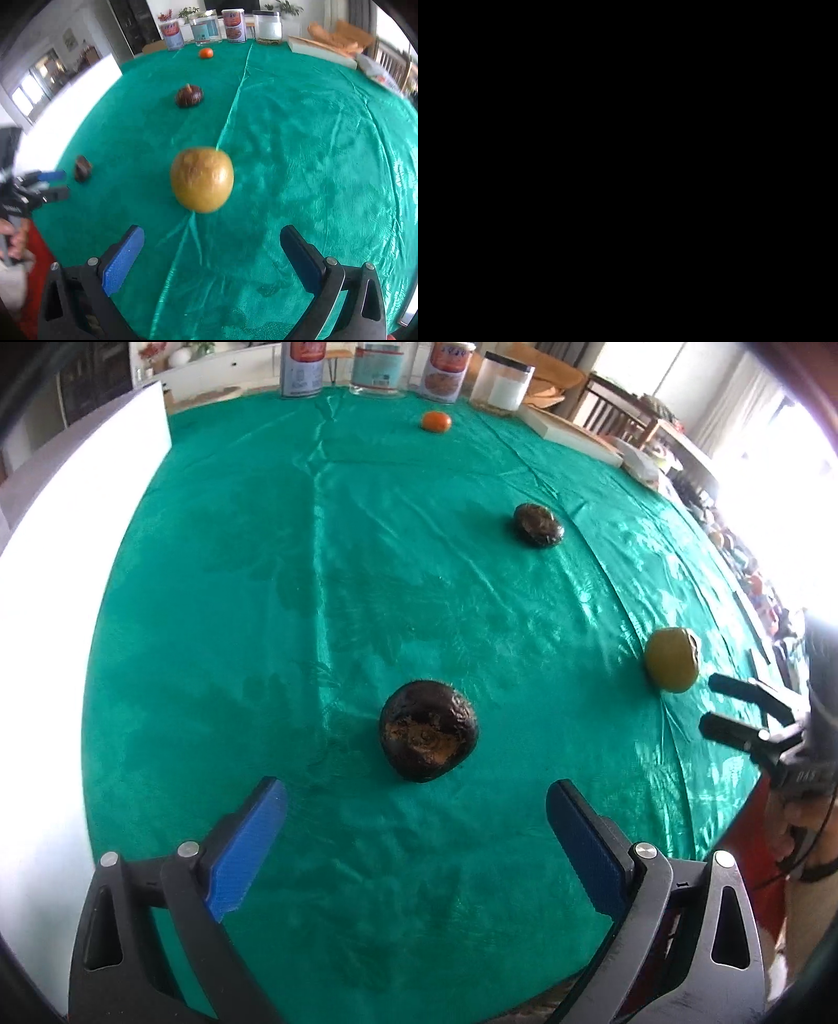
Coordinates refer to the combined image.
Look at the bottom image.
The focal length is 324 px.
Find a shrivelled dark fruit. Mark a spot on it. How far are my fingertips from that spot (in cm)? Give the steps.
Where the fingertips would meet: pixel (415, 773), depth ≈ 13.1 cm
Shrivelled dark fruit: pixel (428, 730), depth ≈ 12.5 cm
Ahead = object depth - fingertip depth = 12.5 - 13.1 = -0.6 cm
Right of the fingertips ≈ 0.5 cm
Down from the fingertips ≈ -1.9 cm
Straight-line distance = √(ahead² + right² + down²) = √((-0.6)² + 0.5² + (-1.9)²) = 2.1 cm
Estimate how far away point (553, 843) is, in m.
0.140
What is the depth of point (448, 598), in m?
0.185
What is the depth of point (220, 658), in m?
0.142
